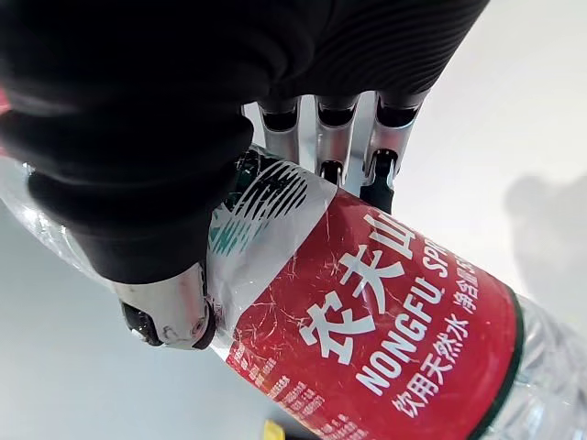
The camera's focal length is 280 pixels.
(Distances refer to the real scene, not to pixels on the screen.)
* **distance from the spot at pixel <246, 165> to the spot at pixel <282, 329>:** 2.1 inches
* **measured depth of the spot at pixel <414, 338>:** 3.2 inches
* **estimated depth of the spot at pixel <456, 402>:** 3.1 inches
